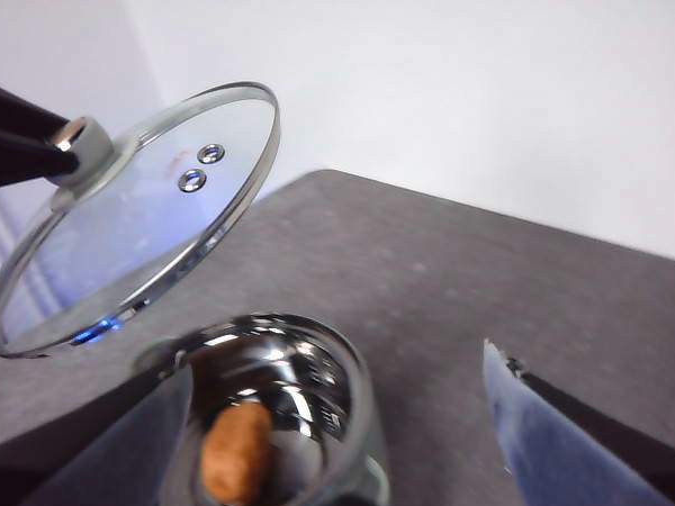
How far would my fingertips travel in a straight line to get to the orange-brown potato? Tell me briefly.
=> My estimate: 342 mm.
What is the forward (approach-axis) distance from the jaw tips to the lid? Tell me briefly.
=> 158 mm from the fingertips.
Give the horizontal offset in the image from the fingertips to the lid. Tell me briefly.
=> About 109 mm left, I think.
